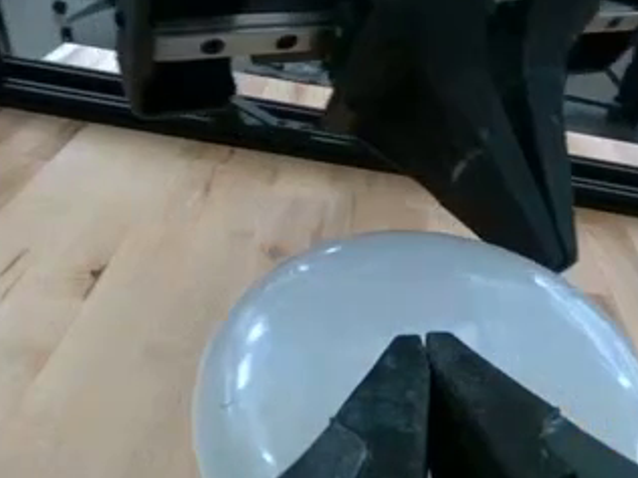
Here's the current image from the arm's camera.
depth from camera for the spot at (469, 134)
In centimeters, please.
From the viewpoint of this photo, the spot at (469, 134) is 17.7 centimeters away.
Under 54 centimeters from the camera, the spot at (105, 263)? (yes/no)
Yes
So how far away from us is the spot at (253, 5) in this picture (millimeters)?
Seen from the camera, the spot at (253, 5) lies at a depth of 181 millimeters.
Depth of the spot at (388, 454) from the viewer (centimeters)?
The camera sees the spot at (388, 454) at a depth of 6.5 centimeters.
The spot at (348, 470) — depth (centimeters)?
The camera is separated from the spot at (348, 470) by 6.2 centimeters.
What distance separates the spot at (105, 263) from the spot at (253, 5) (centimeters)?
distance from the spot at (105, 263) to the spot at (253, 5) is roughly 27.0 centimeters
